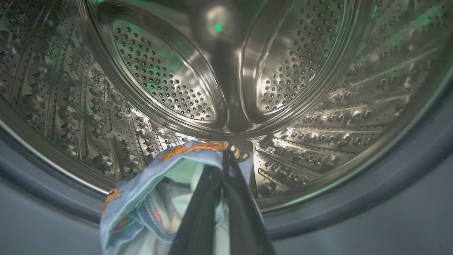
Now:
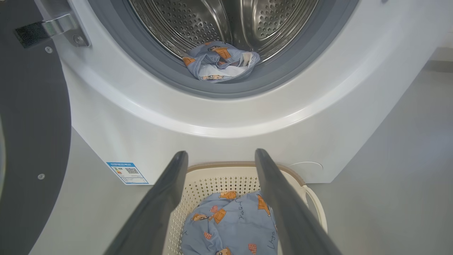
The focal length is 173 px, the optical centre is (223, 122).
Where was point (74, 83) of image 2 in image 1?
out of view
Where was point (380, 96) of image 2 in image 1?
out of view
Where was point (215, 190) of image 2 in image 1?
out of view
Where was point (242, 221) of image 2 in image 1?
out of view
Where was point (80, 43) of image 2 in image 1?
out of view
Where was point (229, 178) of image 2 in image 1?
out of view
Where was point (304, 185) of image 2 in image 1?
out of view
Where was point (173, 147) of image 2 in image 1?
out of view
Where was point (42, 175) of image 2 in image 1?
out of view
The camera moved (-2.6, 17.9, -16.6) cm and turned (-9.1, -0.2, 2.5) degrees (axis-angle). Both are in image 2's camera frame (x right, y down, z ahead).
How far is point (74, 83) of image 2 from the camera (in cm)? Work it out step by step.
In image 1: out of view, so can't triangulate
Estimated depth ≈ 25.7 cm
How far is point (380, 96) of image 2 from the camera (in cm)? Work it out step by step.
In image 1: out of view, so can't triangulate
Estimated depth ≈ 26.7 cm
